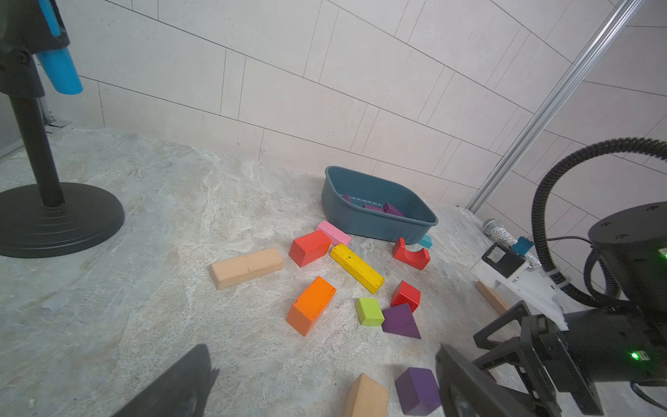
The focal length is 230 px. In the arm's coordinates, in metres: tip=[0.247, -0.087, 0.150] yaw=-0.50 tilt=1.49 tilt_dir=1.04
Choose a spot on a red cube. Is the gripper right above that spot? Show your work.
Red cube: at (405, 295)
Spot straight below the gripper: below the image
Error right in the image ≈ 0.172 m
Error up in the image ≈ 0.181 m
Image right, in the arm's axes = (cos(yaw), sin(yaw)) = (cos(-0.50), sin(-0.50)) = (0.878, -0.479)
Image up, in the arm's axes = (-sin(yaw), cos(yaw)) = (0.479, 0.878)
Move = error right * image right + error up * image up = 0.172 * (0.878, -0.479) + 0.181 * (0.479, 0.878) = (0.238, 0.077) m
Target = tip + move = (0.247, -0.087) + (0.238, 0.077) = (0.485, -0.010) m
Length of the move = sqrt(0.238^2 + 0.077^2) = 0.250 m
Lined up (within 0.02 m)? 0.250 >= 0.02, so no
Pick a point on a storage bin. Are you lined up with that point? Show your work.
Storage bin: at (379, 225)
Spot straight below the gripper: below the image
Error right in the image ≈ 0.157 m
Error up in the image ≈ 0.336 m
Image right, in the arm's axes = (cos(yaw), sin(yaw)) = (cos(-0.50), sin(-0.50)) = (0.878, -0.479)
Image up, in the arm's axes = (-sin(yaw), cos(yaw)) = (0.479, 0.878)
Move = error right * image right + error up * image up = 0.157 * (0.878, -0.479) + 0.336 * (0.479, 0.878) = (0.299, 0.220) m
Target = tip + move = (0.247, -0.087) + (0.299, 0.220) = (0.546, 0.133) m
Length of the move = sqrt(0.299^2 + 0.220^2) = 0.371 m
Lined up (within 0.02 m)? 0.371 >= 0.02, so no
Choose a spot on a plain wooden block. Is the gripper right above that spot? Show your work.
Plain wooden block: at (367, 397)
Spot straight below the gripper: below the image
Error right in the image ≈ 0.087 m
Error up in the image ≈ 0.047 m
Image right, in the arm's axes = (cos(yaw), sin(yaw)) = (cos(-0.50), sin(-0.50)) = (0.878, -0.479)
Image up, in the arm's axes = (-sin(yaw), cos(yaw)) = (0.479, 0.878)
Move = error right * image right + error up * image up = 0.087 * (0.878, -0.479) + 0.047 * (0.479, 0.878) = (0.099, 0.000) m
Target = tip + move = (0.247, -0.087) + (0.099, 0.000) = (0.346, -0.087) m
Length of the move = sqrt(0.099^2 + 0.000^2) = 0.099 m
Lined up (within 0.02 m)? 0.099 >= 0.02, so no
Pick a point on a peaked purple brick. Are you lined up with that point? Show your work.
Peaked purple brick: at (398, 321)
Spot straight below the gripper: below the image
Error right in the image ≈ 0.156 m
Error up in the image ≈ 0.144 m
Image right, in the arm's axes = (cos(yaw), sin(yaw)) = (cos(-0.50), sin(-0.50)) = (0.878, -0.479)
Image up, in the arm's axes = (-sin(yaw), cos(yaw)) = (0.479, 0.878)
Move = error right * image right + error up * image up = 0.156 * (0.878, -0.479) + 0.144 * (0.479, 0.878) = (0.206, 0.052) m
Target = tip + move = (0.247, -0.087) + (0.206, 0.052) = (0.453, -0.035) m
Length of the move = sqrt(0.206^2 + 0.052^2) = 0.212 m
Lined up (within 0.02 m)? 0.212 >= 0.02, so no
